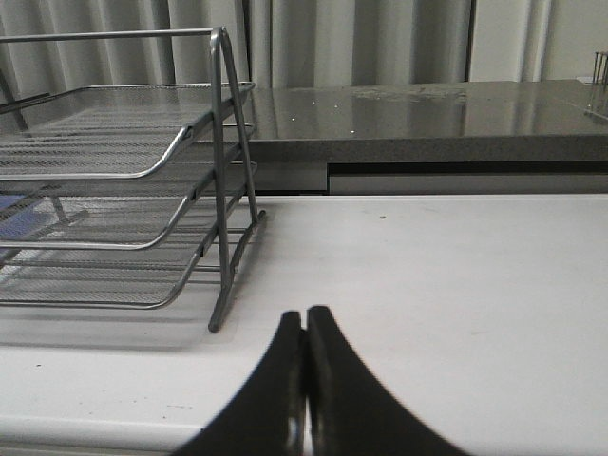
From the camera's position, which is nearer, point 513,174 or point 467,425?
point 467,425

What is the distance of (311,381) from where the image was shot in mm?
89

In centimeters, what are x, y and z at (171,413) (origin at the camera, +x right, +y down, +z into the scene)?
(-9.8, 14.9, 35.6)

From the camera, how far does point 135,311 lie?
0.482m

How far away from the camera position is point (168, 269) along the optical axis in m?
0.536

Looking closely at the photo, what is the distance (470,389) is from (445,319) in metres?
0.091

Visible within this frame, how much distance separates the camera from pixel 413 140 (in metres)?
0.710

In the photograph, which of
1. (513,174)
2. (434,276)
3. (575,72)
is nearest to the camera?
(434,276)

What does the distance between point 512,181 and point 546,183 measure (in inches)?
2.00

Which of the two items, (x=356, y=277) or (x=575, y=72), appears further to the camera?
(x=575, y=72)

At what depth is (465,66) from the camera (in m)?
1.225

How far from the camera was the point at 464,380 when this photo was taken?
376 millimetres

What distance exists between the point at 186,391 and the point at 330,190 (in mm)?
454

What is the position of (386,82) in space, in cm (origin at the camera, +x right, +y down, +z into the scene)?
(23.7, -37.5, 130.4)

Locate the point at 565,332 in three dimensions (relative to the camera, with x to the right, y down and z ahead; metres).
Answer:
(0.239, 0.105, 0.427)

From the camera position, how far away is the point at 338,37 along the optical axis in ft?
4.095

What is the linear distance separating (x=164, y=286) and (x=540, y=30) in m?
1.116

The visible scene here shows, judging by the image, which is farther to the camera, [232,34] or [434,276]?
[232,34]

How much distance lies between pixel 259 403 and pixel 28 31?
1.589 m

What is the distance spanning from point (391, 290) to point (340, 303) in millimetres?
60

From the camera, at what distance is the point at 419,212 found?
2.250ft

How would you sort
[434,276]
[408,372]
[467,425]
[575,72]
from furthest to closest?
[575,72], [434,276], [408,372], [467,425]

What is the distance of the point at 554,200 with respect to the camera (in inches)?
27.81
